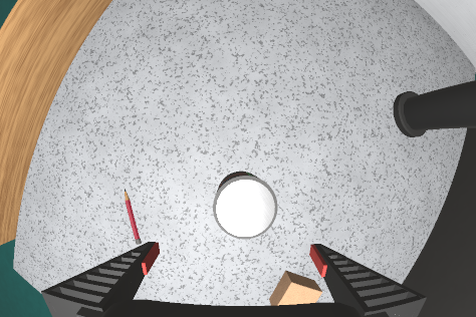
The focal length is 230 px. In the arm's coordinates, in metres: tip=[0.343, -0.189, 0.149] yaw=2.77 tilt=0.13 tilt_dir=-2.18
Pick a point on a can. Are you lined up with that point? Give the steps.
Can: at (244, 206)
Going straight down, the gripper lands at: (231, 210)
Offset right in the image ≈ 0.013 m
Offset up in the image ≈ 0.004 m
Image right, in the arm's axes = (cos(yaw), sin(yaw)) = (cos(2.77), sin(2.77)) = (-0.932, 0.363)
Image up, in the arm's axes = (-sin(yaw), cos(yaw)) = (-0.363, -0.932)
Move = offset right * image right + offset up * image up = 0.013 * (-0.932, 0.363) + 0.004 * (-0.363, -0.932) = (-0.014, 0.001) m
New position = tip + move = (0.343, -0.189) + (-0.014, 0.001) = (0.329, -0.188) m
Distance to move = sqrt((-0.014)^2 + 0.001^2) = 0.014 m
Lined up (within 0.02 m)? 0.014 < 0.02, so yes
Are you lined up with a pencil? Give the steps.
Pencil: at (132, 219)
Going straight down, the gripper lands at: (231, 210)
Offset right in the image ≈ -0.164 m
Offset up in the image ≈ -0.041 m
Image right, in the arm's axes = (cos(yaw), sin(yaw)) = (cos(2.77), sin(2.77)) = (-0.932, 0.363)
Image up, in the arm's axes = (-sin(yaw), cos(yaw)) = (-0.363, -0.932)
Move = offset right * image right + offset up * image up = -0.164 * (-0.932, 0.363) + (-0.041) * (-0.363, -0.932) = (0.168, -0.021) m
New position = tip + move = (0.343, -0.189) + (0.168, -0.021) = (0.511, -0.210) m
Distance to move = sqrt(0.168^2 + (-0.021)^2) = 0.169 m
Lined up (within 0.02 m)? 0.169 >= 0.02, so no
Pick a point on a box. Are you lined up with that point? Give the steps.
Box: at (295, 290)
Going straight down, the gripper lands at: (231, 210)
Offset right in the image ≈ 0.106 m
Offset up in the image ≈ -0.149 m
Image right, in the arm's axes = (cos(yaw), sin(yaw)) = (cos(2.77), sin(2.77)) = (-0.932, 0.363)
Image up, in the arm's axes = (-sin(yaw), cos(yaw)) = (-0.363, -0.932)
Move = offset right * image right + offset up * image up = 0.106 * (-0.932, 0.363) + (-0.149) * (-0.363, -0.932) = (-0.045, 0.177) m
New position = tip + move = (0.343, -0.189) + (-0.045, 0.177) = (0.298, -0.012) m
Distance to move = sqrt((-0.045)^2 + 0.177^2) = 0.183 m
Lined up (within 0.02 m)? 0.183 >= 0.02, so no
